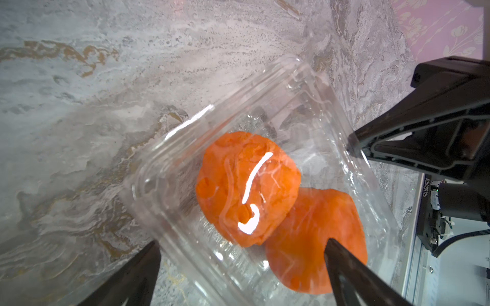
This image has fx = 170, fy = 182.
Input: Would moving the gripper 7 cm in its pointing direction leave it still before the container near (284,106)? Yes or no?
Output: yes
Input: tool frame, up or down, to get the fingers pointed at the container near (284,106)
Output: up
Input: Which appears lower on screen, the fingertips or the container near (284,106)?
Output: the fingertips
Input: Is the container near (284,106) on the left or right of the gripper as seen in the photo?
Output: right
